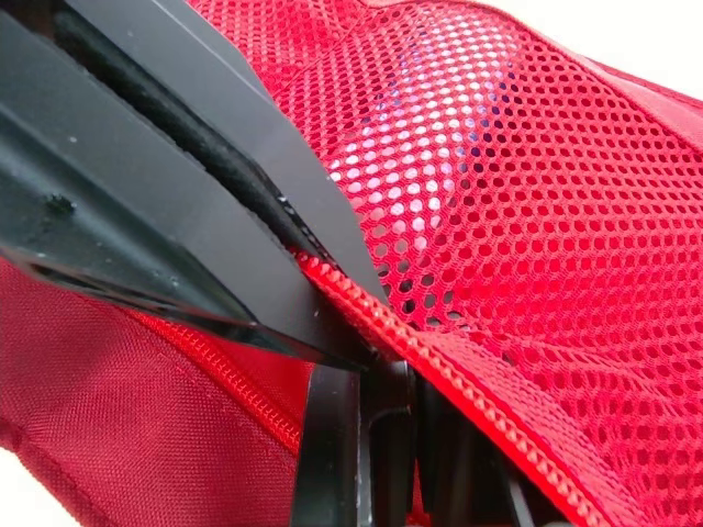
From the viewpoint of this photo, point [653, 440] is 0.09 m away.
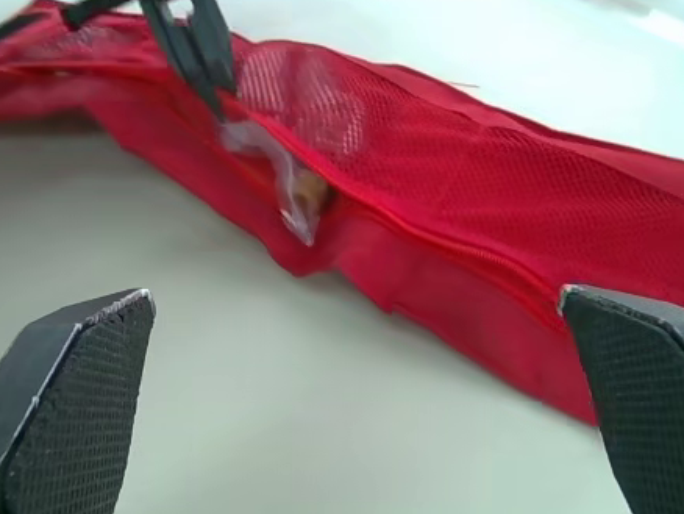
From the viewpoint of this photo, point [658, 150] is 0.38 m away.
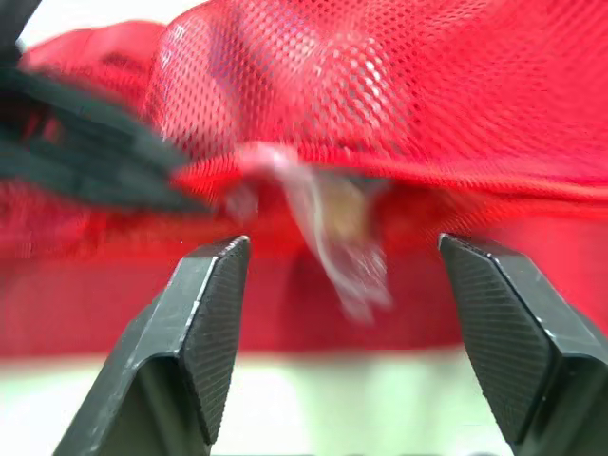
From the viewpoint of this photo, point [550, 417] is 0.06 m away.
